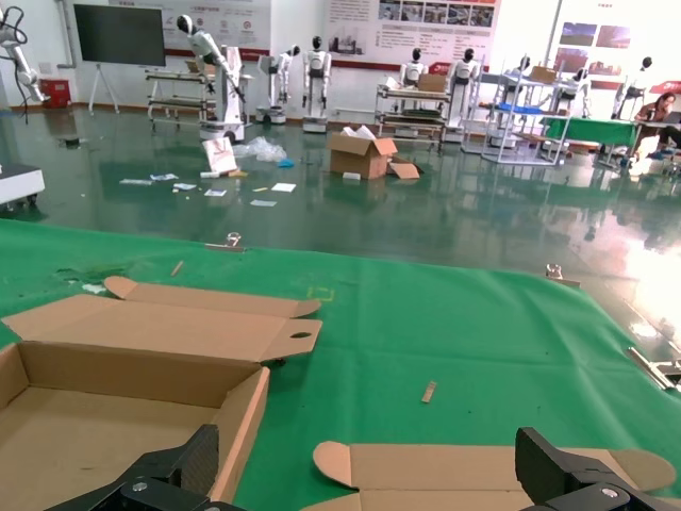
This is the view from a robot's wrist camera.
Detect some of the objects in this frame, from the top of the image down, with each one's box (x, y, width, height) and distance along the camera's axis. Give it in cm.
wall poster: [326, 0, 176, 68], 566.3 cm
black display screen: [73, 4, 93, 62], 578.7 cm
white humanoid robot: [177, 15, 68, 128], 530.4 cm
white humanoid robot: [303, 36, 29, 97], 570.8 cm
white humanoid robot: [256, 46, 44, 79], 590.1 cm
white humanoid robot: [446, 48, 34, 81], 545.9 cm
white humanoid robot: [399, 48, 30, 63], 563.2 cm
white humanoid robot: [611, 56, 41, 63], 502.9 cm
red box: [40, 79, 31, 30], 591.7 cm
blue plastic item: [497, 102, 48, 12], 531.0 cm
open cardboard box: [327, 133, 70, 46], 418.5 cm
clear plastic bag: [233, 136, 54, 26], 489.0 cm
metal binder clip: [204, 232, 41, 20], 79.4 cm
open cardboard box: [0, 277, 321, 234], 40.2 cm
open cardboard box: [305, 442, 371, 69], 34.0 cm

